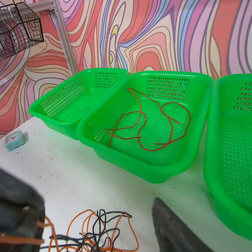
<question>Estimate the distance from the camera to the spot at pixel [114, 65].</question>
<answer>656 mm</answer>
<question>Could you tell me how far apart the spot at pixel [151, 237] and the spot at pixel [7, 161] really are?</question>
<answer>467 mm</answer>
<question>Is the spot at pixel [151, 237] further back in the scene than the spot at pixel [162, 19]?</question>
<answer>no</answer>
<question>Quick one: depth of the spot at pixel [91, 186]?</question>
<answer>332 mm</answer>
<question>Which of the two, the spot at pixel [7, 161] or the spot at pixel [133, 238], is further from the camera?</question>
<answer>the spot at pixel [7, 161]</answer>
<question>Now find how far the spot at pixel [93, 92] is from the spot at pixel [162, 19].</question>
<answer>379 mm</answer>
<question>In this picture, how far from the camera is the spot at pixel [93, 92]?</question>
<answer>688 mm</answer>
